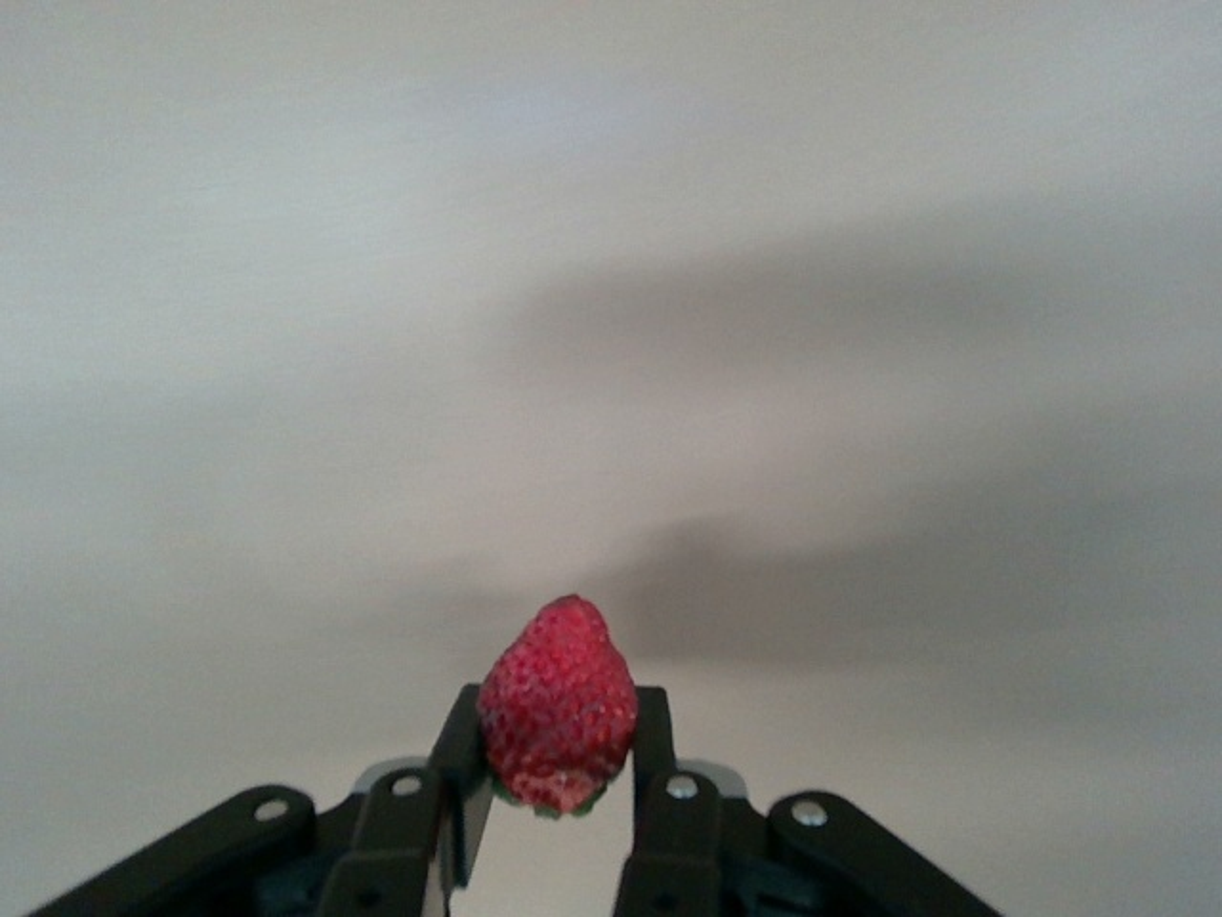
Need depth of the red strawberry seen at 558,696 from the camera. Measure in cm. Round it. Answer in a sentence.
The distance between the lens and the red strawberry seen at 558,696 is 13cm.

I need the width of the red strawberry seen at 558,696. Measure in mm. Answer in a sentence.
The span of the red strawberry seen at 558,696 from edge to edge is 29mm.

